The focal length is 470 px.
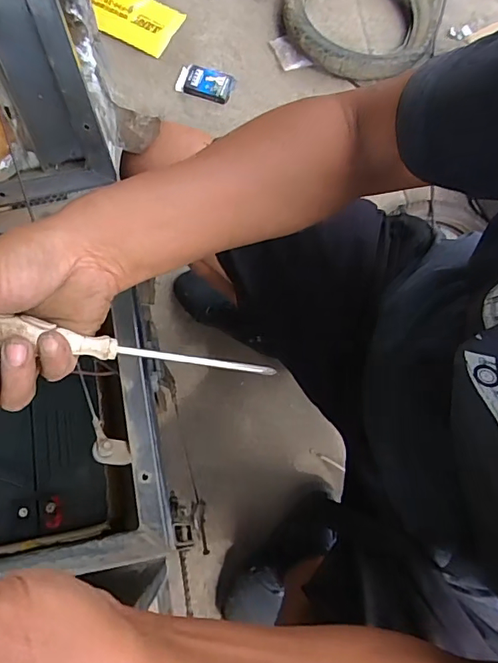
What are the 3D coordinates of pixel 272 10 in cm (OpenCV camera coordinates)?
(5.6, -79.0, 110.0)

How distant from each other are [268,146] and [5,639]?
0.332 metres

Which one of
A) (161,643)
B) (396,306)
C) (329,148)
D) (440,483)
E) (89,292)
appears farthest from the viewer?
(396,306)

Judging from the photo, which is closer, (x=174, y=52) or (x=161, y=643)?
(x=161, y=643)

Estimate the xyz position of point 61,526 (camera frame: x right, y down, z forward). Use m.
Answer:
(-0.193, 0.198, 0.488)

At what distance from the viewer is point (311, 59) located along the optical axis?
1.031 metres

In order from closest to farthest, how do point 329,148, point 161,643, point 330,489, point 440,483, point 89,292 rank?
point 161,643, point 89,292, point 329,148, point 440,483, point 330,489

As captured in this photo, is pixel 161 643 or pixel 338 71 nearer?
pixel 161 643

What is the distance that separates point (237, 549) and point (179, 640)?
724mm

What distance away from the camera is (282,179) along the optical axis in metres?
0.363

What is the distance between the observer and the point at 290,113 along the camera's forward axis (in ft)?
1.212

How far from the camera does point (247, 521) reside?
91.1 cm

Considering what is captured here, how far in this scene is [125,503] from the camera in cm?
49.2

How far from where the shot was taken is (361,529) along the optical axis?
21.31 inches

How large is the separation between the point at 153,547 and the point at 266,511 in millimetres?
599

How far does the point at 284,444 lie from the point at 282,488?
80mm

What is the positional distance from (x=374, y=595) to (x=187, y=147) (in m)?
0.527

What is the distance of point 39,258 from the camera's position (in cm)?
25.9

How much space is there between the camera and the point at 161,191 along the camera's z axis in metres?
0.319

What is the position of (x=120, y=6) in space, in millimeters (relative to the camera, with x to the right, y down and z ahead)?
(-317, -804, 1087)

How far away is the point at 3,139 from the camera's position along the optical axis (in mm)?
399

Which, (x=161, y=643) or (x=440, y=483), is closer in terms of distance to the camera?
(x=161, y=643)

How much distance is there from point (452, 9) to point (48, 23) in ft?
3.459
